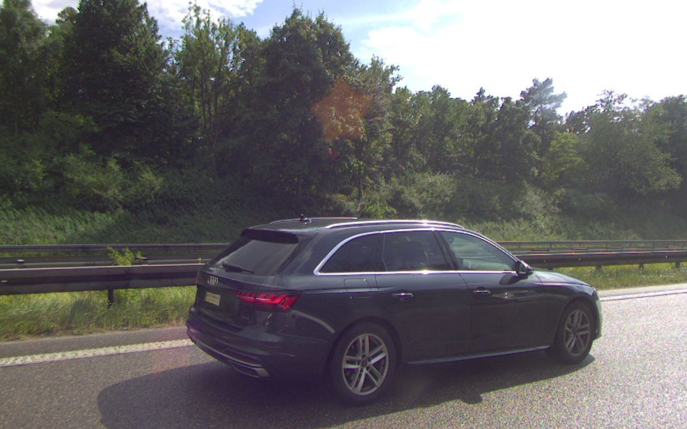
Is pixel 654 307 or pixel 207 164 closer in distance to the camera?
pixel 654 307

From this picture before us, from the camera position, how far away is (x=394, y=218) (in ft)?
146

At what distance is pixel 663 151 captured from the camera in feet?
214

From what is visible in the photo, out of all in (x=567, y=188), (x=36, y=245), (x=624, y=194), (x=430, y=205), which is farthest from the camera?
(x=624, y=194)

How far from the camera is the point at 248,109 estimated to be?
118 ft

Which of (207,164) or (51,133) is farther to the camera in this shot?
(207,164)

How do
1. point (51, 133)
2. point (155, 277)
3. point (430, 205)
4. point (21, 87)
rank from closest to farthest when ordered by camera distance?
point (155, 277), point (51, 133), point (21, 87), point (430, 205)

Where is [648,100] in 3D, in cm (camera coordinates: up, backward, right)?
(1444, -7527, 3951)

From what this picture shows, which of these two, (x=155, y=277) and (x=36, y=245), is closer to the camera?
(x=155, y=277)

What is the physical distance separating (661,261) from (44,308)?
1670 cm

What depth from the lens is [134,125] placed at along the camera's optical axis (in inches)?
1408

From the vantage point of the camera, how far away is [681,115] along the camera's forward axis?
73936 mm

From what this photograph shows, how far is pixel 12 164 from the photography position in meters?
28.7

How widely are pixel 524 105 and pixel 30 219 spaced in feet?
156

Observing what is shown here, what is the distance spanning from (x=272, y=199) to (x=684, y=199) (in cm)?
6226

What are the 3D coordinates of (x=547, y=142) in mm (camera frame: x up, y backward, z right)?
(8881, -72453, 25974)

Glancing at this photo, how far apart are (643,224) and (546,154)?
42.7ft

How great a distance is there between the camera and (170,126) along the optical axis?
128 ft

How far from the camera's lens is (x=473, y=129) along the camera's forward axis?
5795cm

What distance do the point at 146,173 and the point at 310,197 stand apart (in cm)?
1262

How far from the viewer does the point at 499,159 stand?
2244 inches

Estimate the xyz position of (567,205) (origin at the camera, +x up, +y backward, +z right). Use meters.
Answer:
(0.91, -60.54, 23.67)

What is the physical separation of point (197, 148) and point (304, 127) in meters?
10.3
